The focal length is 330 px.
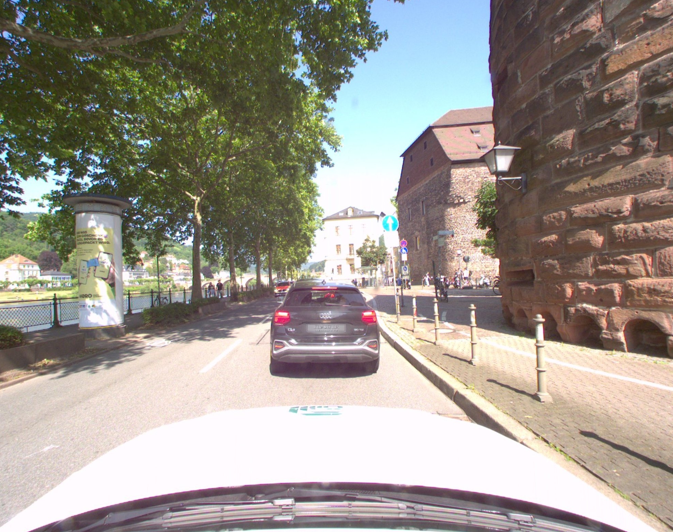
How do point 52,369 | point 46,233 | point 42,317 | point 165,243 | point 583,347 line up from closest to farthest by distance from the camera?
1. point 583,347
2. point 52,369
3. point 42,317
4. point 46,233
5. point 165,243

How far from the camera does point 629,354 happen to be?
5.22 meters

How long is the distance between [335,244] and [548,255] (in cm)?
6335

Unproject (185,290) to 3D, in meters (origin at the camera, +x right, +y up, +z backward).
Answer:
(-11.60, -1.81, -24.39)

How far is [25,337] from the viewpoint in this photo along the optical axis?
614 cm

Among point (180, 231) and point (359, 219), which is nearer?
point (180, 231)

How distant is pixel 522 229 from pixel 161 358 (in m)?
7.88

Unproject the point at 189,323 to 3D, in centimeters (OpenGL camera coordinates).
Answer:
(-617, -237, -1331)

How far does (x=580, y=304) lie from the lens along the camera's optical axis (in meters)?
5.91

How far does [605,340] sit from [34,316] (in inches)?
628

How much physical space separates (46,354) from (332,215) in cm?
6555

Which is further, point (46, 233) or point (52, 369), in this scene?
point (46, 233)

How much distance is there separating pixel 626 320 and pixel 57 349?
1083 cm

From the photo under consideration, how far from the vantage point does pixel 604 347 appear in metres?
5.65

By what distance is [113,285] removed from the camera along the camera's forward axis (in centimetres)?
968

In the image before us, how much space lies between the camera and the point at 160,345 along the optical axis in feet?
27.8

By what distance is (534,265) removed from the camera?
6791 mm

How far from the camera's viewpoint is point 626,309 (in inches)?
210

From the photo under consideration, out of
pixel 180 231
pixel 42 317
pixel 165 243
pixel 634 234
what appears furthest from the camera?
pixel 180 231

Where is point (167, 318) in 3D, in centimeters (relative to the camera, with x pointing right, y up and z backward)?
(-664, -201, -1234)

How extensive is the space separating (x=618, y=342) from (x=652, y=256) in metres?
1.34

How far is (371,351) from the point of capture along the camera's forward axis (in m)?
5.04

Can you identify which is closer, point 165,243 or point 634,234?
point 634,234
